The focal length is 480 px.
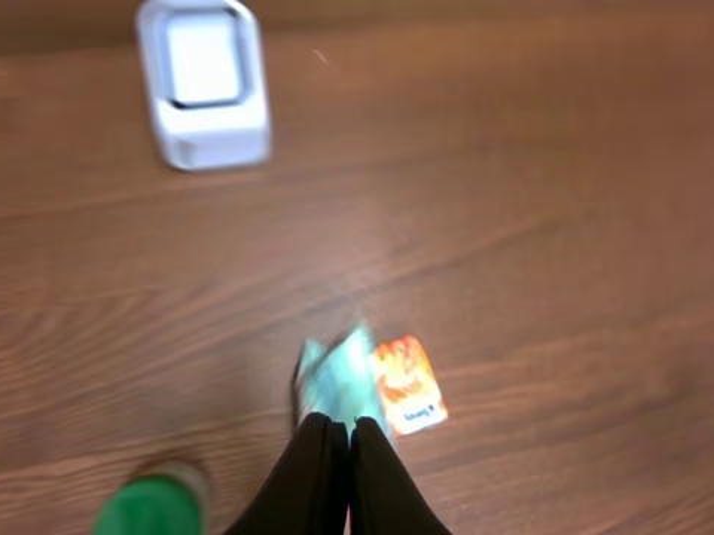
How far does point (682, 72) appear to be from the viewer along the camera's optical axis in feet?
1.912

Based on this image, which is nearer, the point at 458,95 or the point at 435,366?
the point at 435,366

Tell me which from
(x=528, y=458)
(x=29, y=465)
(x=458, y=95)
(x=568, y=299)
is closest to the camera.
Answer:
(x=29, y=465)

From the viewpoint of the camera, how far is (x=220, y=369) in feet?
1.350

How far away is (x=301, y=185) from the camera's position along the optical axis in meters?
0.465

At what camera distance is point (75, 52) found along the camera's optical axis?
1.505 ft

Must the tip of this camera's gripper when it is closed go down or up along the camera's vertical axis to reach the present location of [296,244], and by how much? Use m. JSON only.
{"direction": "up", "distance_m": 0.055}

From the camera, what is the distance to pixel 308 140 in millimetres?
478

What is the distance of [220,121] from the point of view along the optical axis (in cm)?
40.0

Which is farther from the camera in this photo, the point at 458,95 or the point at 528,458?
the point at 458,95

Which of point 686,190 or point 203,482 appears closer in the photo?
point 203,482

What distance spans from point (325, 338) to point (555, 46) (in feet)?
1.403

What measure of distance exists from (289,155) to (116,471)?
1.034ft

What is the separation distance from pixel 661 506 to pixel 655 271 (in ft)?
0.744

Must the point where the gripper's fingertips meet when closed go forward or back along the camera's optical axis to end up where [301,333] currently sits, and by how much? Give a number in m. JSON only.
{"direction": "forward", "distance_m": 0.336}

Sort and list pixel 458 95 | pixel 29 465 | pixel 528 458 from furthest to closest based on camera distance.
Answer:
pixel 458 95, pixel 528 458, pixel 29 465

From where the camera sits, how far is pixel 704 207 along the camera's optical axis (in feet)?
1.772

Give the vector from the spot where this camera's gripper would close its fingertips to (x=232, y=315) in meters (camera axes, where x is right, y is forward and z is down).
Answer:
(-0.106, 0.329, 0.009)

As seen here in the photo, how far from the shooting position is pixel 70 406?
0.384m

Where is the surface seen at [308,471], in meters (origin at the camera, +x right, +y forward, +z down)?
(-0.007, 0.069, 0.029)

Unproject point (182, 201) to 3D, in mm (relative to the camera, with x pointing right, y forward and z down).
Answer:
(-162, 441, -61)

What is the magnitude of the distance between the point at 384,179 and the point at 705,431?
0.399m

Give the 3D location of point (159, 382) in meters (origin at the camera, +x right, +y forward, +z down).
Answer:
(-0.166, 0.400, 0.097)

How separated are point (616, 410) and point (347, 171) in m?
0.346

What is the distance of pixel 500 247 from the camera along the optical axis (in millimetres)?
485

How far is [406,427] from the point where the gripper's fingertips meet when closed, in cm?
32.6

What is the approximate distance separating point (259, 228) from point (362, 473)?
0.394m
